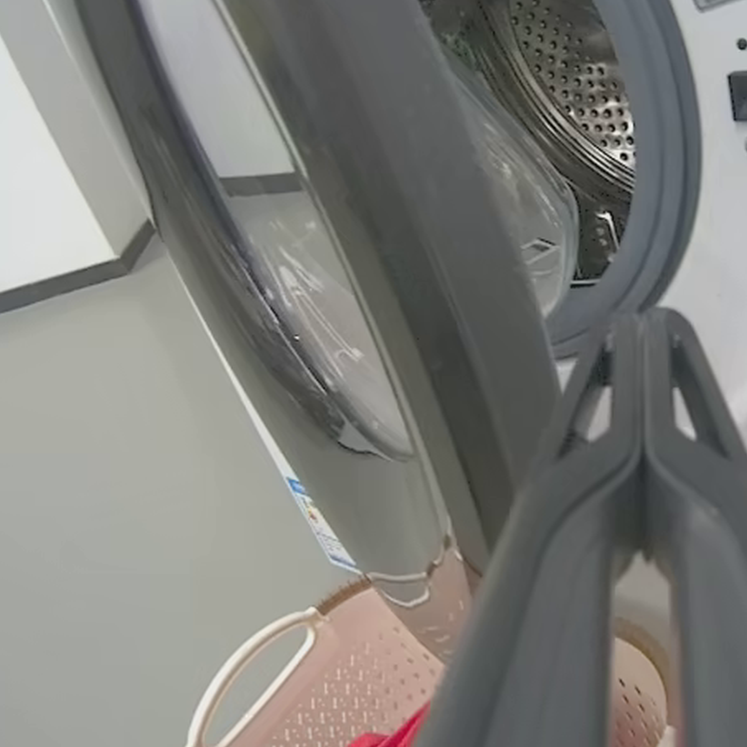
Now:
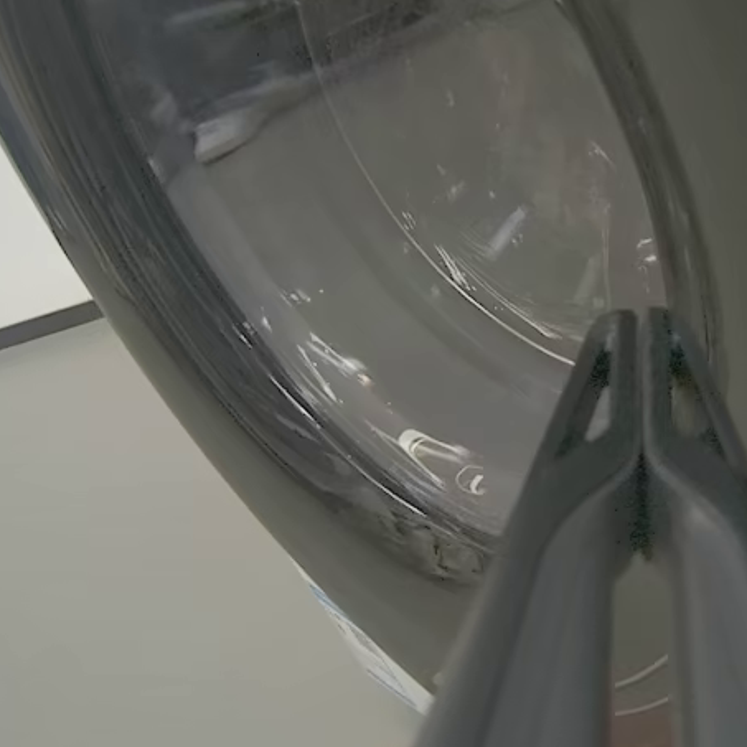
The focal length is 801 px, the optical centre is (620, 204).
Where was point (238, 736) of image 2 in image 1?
[234, 621]
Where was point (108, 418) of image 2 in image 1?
[54, 398]
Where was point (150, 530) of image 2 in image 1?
[120, 483]
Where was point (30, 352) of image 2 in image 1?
out of view
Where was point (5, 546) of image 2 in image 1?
out of view
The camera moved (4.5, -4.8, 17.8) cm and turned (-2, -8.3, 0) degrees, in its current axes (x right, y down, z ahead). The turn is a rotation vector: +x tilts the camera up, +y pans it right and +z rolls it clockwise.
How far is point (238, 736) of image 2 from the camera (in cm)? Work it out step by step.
In image 1: (234, 621)
Lens distortion: too large to triangulate
Estimated depth ≈ 58.3 cm
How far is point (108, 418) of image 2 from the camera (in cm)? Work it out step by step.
In image 1: (54, 398)
Lens distortion: too large to triangulate
Estimated depth ≈ 103.2 cm
